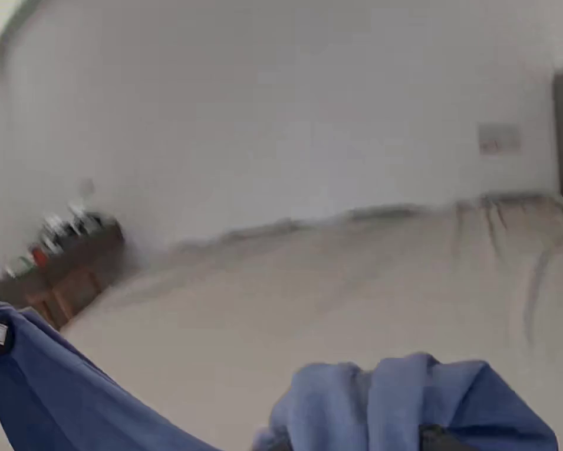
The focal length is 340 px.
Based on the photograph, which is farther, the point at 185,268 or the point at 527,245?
the point at 185,268

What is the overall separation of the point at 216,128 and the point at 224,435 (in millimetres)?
1304

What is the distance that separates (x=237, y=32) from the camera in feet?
4.375

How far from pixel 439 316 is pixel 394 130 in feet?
2.845

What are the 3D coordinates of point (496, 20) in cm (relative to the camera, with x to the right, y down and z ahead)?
(75.2, -83.4, 96.2)

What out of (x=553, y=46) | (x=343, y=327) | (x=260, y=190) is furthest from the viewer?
(x=260, y=190)

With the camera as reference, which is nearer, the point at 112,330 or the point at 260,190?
the point at 112,330

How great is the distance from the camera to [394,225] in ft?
3.923

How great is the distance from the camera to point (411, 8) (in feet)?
3.515

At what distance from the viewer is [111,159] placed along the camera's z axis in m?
1.787

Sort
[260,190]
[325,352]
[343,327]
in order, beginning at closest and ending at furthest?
[325,352] < [343,327] < [260,190]

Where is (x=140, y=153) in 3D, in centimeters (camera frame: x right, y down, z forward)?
(-76.1, -39.1, 170.2)

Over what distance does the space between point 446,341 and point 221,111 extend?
1.323m

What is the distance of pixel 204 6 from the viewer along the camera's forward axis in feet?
4.391

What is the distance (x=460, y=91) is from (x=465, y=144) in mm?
215

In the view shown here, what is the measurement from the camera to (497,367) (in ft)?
1.389

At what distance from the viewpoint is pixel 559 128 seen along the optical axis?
950 millimetres

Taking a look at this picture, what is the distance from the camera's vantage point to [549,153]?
1034 mm

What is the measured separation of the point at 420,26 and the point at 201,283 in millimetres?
1257

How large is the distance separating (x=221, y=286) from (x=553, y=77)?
1458 millimetres

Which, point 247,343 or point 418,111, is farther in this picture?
point 418,111

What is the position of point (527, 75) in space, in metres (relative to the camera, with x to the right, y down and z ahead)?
(0.896, -0.630, 0.982)

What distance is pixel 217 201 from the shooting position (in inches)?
64.30
